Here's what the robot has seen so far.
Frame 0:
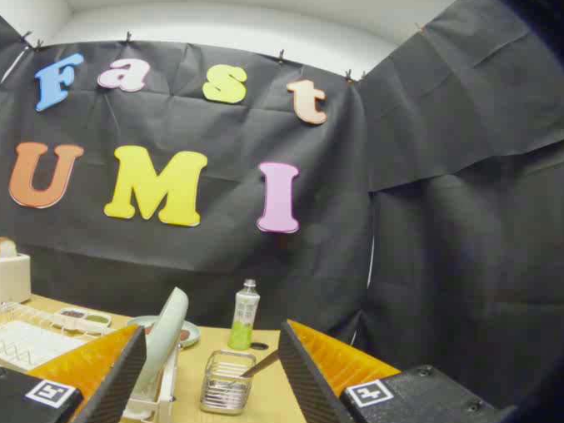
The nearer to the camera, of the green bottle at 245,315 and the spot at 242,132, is the green bottle at 245,315.
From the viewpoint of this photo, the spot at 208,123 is 1.025 m away.
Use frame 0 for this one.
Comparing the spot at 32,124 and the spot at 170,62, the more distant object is the spot at 170,62.
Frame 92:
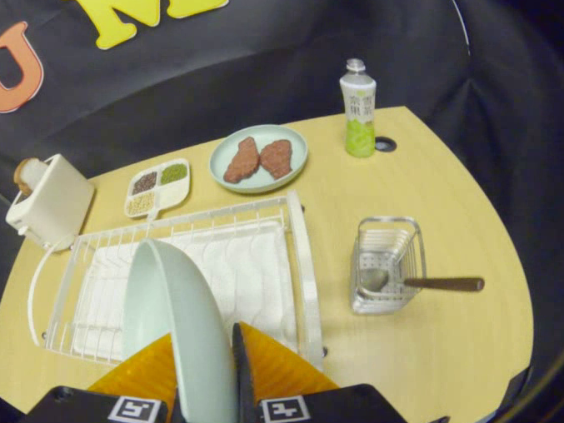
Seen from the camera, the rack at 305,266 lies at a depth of 0.269 m.
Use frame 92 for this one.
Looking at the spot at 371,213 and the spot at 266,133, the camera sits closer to the spot at 371,213.
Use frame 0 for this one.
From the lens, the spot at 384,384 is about 0.069 m away.
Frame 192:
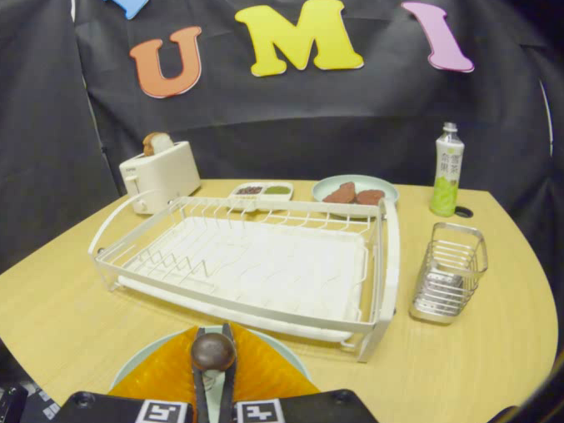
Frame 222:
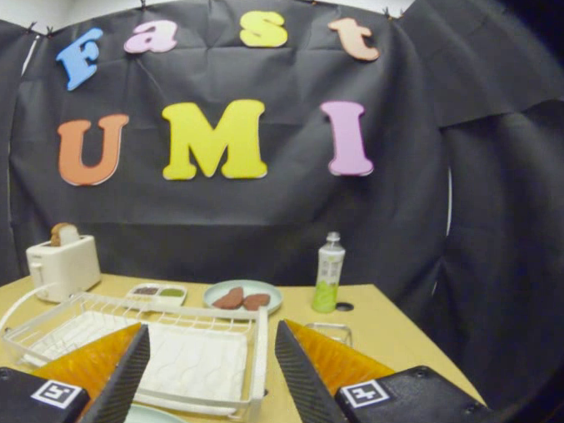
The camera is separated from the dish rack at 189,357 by 0.372 m.
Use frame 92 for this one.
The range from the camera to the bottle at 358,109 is 0.418 m.
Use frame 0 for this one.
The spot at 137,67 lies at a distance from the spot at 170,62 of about 0.162 m.
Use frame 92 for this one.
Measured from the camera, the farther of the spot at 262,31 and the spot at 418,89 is the spot at 418,89.
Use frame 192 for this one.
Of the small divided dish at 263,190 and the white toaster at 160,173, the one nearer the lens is the white toaster.
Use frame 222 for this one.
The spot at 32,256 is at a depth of 0.426 m.
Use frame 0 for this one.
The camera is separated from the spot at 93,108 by 0.839 m.
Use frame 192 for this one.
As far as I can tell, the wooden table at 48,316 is 0.291 m from the camera.
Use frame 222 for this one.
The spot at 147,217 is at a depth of 0.841 m.
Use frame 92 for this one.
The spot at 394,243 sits 0.337 m from the camera.
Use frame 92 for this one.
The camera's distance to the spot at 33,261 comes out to 0.510 m.
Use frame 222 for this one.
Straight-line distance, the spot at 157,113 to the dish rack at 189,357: 0.885 m.
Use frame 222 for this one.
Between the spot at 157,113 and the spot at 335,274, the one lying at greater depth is the spot at 157,113.
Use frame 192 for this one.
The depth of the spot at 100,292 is 0.367 m.
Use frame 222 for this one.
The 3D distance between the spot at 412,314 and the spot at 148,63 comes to 1.576 m.
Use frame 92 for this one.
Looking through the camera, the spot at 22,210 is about 0.362 m away.
